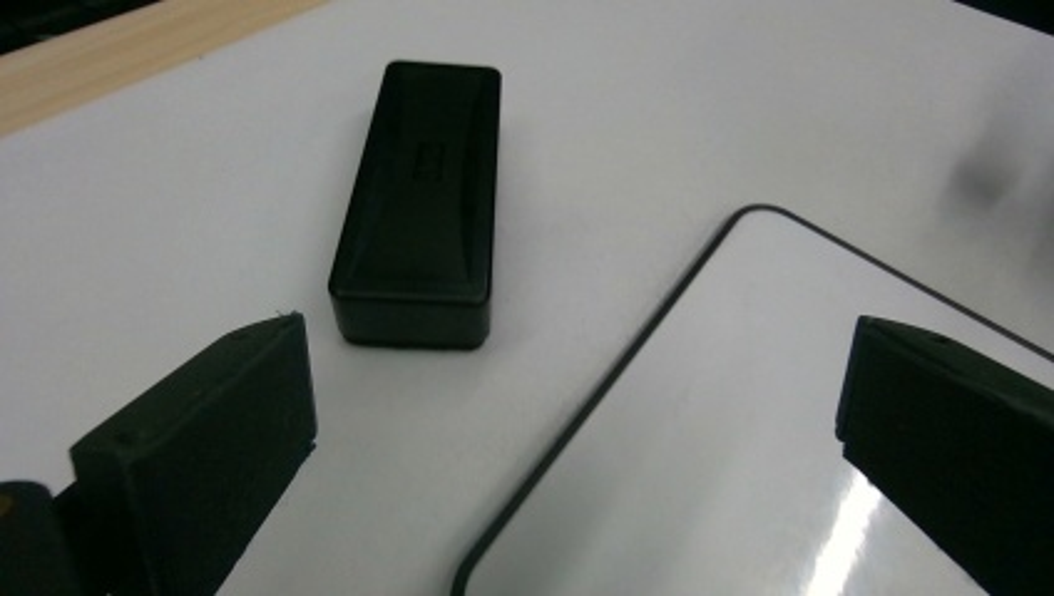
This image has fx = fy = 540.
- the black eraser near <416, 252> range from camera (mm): 176
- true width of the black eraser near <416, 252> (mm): 49
